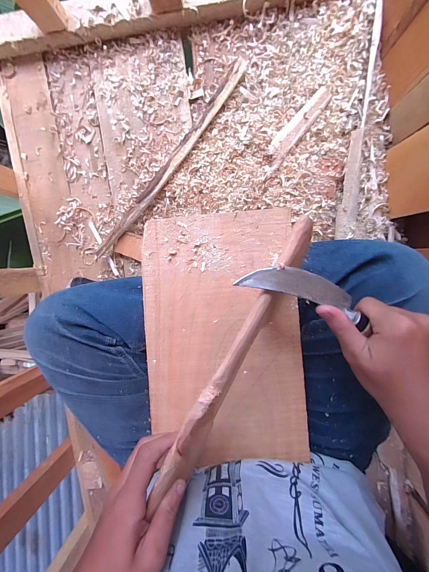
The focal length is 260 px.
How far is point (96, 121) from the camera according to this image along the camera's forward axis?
501 millimetres

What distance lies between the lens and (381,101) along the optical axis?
441 mm

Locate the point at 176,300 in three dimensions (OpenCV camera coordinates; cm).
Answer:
(-5.0, 2.0, 34.8)

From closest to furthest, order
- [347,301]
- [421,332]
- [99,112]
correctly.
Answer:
1. [421,332]
2. [347,301]
3. [99,112]

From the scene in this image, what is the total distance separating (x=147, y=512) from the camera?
234mm

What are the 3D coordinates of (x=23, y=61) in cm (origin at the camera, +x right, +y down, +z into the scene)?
(-35.3, -41.6, 48.6)

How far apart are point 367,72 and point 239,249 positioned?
384 millimetres

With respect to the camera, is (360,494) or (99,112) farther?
(99,112)

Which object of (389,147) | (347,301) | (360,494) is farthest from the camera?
(389,147)

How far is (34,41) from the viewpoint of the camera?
18.01 inches

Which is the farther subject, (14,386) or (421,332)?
(14,386)

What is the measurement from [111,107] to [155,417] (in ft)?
1.78

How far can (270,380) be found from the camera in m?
0.34

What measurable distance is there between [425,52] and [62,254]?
0.68 metres

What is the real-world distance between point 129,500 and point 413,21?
0.65 metres

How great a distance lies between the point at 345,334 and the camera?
0.23m

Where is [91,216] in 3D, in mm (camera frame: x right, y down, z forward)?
(-250, -142, 533)

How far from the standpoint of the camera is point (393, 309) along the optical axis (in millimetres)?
229

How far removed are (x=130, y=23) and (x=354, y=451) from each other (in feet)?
2.49

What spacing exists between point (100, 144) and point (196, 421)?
525 mm

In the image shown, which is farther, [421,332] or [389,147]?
[389,147]

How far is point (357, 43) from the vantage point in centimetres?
43.6

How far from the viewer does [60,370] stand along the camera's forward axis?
1.115ft
